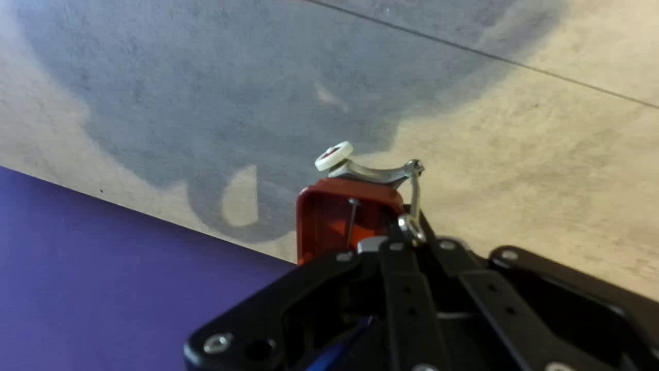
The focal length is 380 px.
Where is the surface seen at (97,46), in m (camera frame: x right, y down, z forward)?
(-0.155, -0.093, 0.249)

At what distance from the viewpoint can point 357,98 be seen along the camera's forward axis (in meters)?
0.230

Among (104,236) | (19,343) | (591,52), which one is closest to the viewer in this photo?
(591,52)

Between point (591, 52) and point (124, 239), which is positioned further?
point (124, 239)

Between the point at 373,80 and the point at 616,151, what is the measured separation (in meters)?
0.142

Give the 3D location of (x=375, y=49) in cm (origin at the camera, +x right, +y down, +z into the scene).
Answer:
(2.4, -7.6, 20.9)

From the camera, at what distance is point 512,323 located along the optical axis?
0.274 feet

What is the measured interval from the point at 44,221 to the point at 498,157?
397 millimetres

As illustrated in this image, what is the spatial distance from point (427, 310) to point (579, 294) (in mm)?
45

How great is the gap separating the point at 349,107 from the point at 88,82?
190mm

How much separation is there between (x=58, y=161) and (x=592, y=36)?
0.399m

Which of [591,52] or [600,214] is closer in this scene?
[591,52]

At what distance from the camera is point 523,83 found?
202mm

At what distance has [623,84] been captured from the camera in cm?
19.0

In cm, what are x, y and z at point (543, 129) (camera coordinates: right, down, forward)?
(12.0, -3.3, 21.4)

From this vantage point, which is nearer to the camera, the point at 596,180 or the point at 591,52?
the point at 591,52

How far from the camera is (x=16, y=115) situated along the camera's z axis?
0.310 meters

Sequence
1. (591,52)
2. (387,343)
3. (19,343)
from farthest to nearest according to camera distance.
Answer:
(19,343)
(591,52)
(387,343)

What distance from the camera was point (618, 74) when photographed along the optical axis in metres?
0.188

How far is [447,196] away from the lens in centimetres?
25.9

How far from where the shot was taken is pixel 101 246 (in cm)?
35.1

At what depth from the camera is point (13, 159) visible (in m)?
0.348

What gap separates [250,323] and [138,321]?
11.29 inches
